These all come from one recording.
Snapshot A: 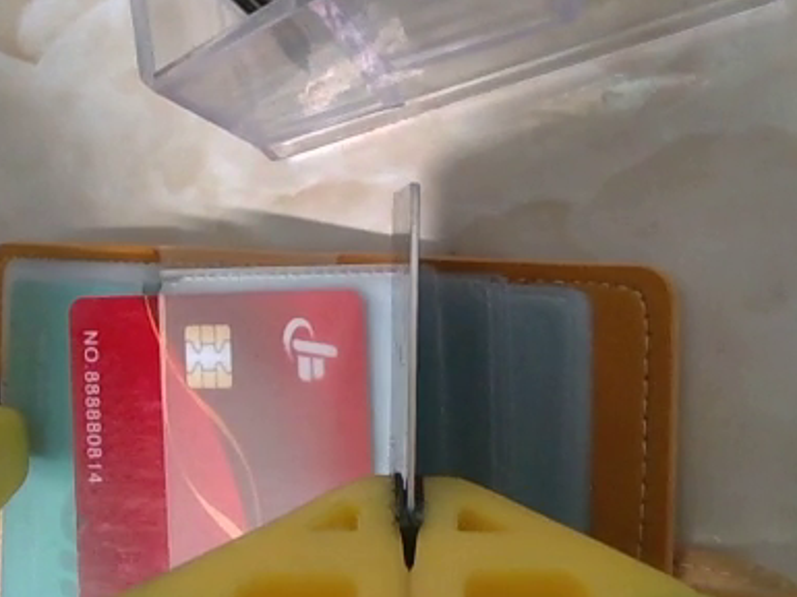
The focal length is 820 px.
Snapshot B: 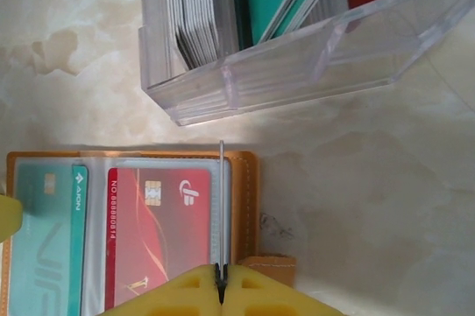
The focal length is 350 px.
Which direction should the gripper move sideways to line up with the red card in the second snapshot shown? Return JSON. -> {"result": "left"}
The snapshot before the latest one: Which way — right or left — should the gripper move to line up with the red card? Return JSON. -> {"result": "left"}
